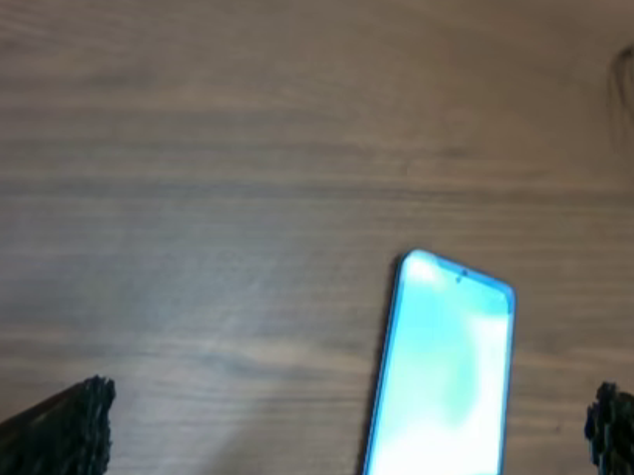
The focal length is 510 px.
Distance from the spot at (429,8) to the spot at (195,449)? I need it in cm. The segment joining the spot at (195,449) and the spot at (429,8) has a length of 30.0 cm.
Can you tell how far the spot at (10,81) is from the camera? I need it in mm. Relative to the camera, the spot at (10,81) sits at a depth of 216 mm.
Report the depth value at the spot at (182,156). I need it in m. Looking through the camera, the spot at (182,156) is about 0.236 m away.
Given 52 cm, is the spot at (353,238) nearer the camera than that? Yes
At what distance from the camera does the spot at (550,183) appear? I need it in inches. The estimated depth of the spot at (550,183) from the camera is 13.2 in.
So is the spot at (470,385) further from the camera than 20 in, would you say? No
